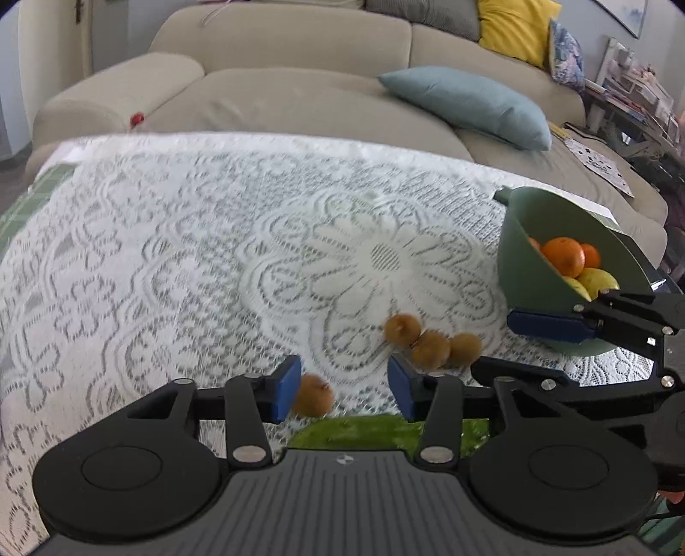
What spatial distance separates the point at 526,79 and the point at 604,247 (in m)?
1.213

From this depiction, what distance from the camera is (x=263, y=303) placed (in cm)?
23.5

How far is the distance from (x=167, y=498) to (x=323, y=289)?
0.218m

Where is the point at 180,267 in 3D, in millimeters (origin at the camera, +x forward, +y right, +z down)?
(247, -139, -16)

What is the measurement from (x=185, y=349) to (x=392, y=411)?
0.146 meters

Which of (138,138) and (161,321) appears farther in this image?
(138,138)

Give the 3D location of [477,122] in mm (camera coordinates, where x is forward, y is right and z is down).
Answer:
(643, 316, -391)

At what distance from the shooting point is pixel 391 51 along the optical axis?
3.077 ft

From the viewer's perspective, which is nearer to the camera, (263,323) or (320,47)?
(263,323)

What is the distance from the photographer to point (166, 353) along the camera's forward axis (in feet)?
0.634

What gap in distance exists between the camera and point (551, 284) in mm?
200

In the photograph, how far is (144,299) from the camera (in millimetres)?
218

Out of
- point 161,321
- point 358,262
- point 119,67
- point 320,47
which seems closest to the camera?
point 161,321

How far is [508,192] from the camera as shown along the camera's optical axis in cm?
26.3

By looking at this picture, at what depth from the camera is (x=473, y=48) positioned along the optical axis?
0.940 m

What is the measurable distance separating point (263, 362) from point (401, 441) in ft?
0.337

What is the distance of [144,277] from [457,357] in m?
0.256

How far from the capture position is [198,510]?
0.042 m

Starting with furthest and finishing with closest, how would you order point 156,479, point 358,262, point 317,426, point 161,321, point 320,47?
point 320,47
point 358,262
point 161,321
point 317,426
point 156,479

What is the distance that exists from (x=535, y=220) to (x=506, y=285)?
116 millimetres

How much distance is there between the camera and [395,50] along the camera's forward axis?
93.6cm

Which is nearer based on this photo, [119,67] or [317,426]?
[317,426]

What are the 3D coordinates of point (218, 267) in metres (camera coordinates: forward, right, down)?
(0.254, -0.106, -0.016)
